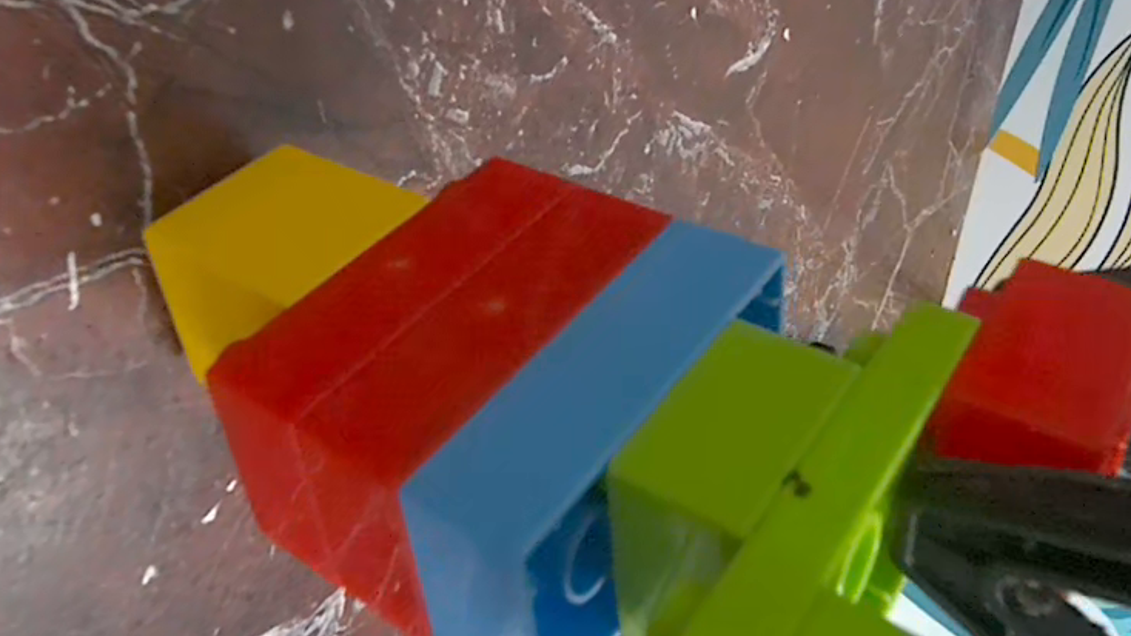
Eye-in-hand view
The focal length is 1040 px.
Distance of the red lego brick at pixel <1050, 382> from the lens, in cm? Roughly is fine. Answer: 14cm
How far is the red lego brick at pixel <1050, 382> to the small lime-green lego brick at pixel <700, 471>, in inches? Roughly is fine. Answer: 2in
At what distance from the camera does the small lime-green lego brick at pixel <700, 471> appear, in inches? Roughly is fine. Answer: 5in
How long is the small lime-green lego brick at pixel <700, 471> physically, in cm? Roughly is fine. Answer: 4cm
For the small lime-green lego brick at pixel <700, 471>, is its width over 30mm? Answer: no
